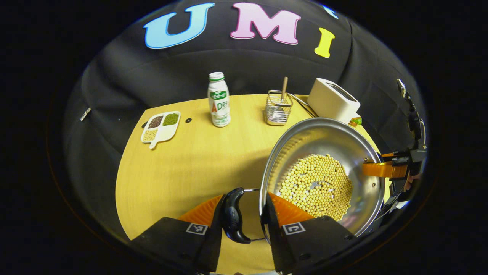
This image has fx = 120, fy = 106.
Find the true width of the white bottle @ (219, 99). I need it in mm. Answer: 59
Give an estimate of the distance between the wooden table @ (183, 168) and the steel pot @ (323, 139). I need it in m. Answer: 0.351
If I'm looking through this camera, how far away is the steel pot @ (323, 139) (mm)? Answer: 206
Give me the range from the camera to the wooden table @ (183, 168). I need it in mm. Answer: 298
